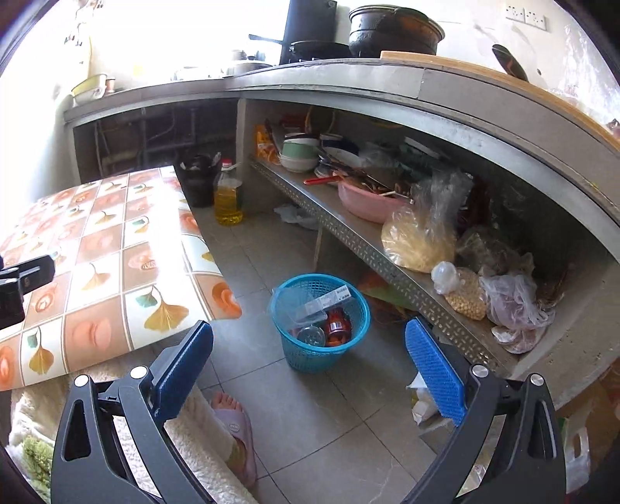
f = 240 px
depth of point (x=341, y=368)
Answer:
Point (x=341, y=368) sits about 0.675 meters away.
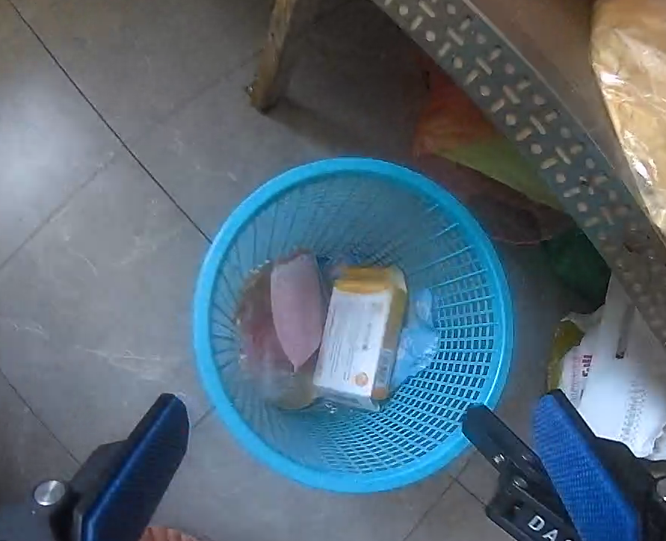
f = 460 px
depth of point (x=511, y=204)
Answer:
Point (x=511, y=204) sits about 0.537 meters away.
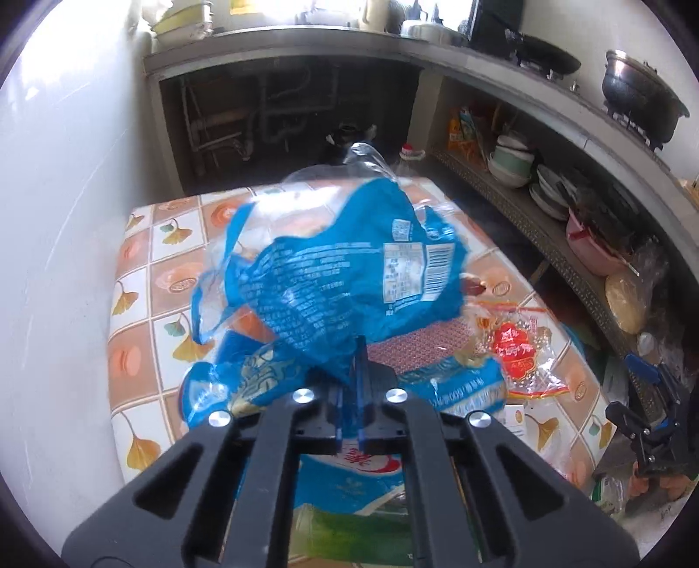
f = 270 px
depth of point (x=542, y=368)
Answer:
Point (x=542, y=368) sits about 0.268 meters away.
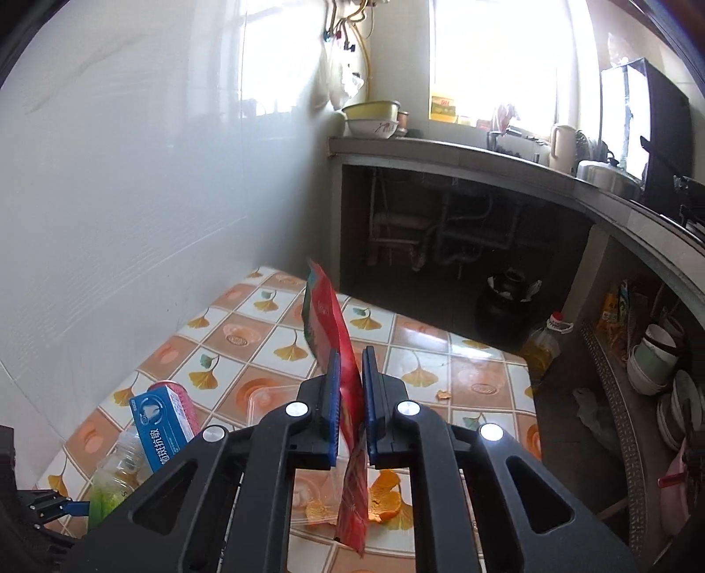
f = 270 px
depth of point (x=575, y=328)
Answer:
Point (x=575, y=328) sits about 0.687 meters away.
